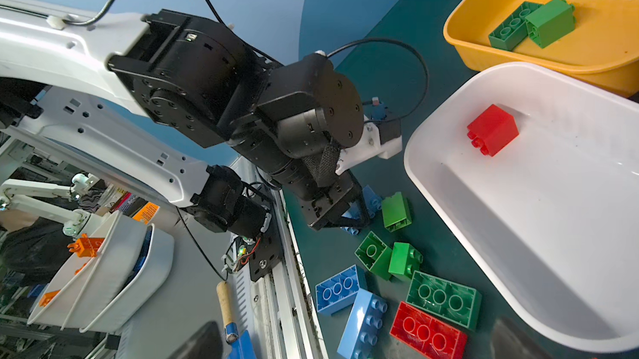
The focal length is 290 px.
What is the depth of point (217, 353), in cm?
9.2
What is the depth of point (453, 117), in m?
0.340
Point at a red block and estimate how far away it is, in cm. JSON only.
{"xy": [418, 328], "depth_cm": 27.0}
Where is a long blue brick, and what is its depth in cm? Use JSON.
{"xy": [357, 343], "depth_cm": 29.2}
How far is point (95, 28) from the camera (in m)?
0.219
